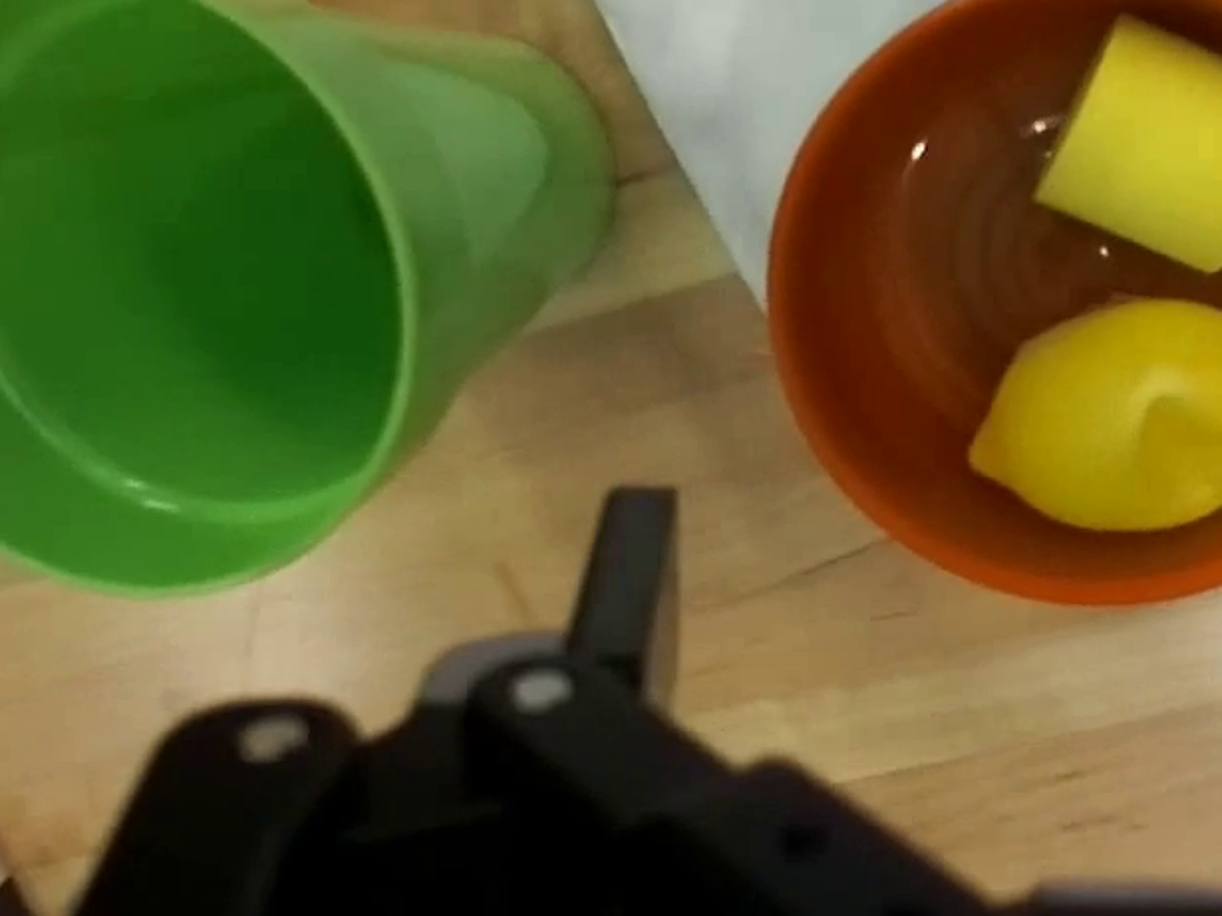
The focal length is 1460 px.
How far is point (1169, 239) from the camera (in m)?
0.262
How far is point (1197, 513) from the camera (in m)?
0.277
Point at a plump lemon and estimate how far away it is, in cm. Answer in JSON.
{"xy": [1147, 400], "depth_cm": 26.1}
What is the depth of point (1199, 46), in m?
0.262
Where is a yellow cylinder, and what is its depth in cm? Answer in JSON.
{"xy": [1183, 122], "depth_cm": 25.1}
